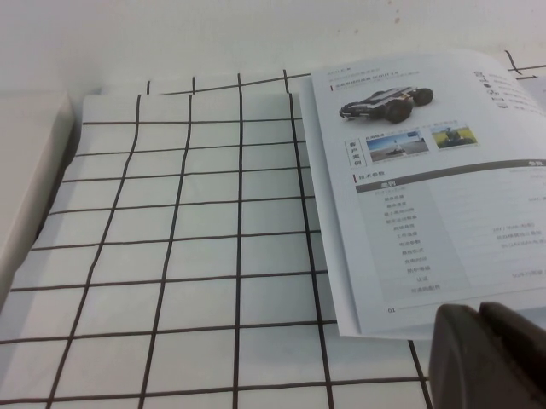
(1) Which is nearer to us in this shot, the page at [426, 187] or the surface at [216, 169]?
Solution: The page at [426, 187].
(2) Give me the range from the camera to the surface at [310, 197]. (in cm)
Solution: 40.9 cm.
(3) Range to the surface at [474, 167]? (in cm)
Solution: 35.5 cm.
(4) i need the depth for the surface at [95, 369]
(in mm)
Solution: 293 mm.
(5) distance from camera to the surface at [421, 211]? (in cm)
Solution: 33.3 cm.
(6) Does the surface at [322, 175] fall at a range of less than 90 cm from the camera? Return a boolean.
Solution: True
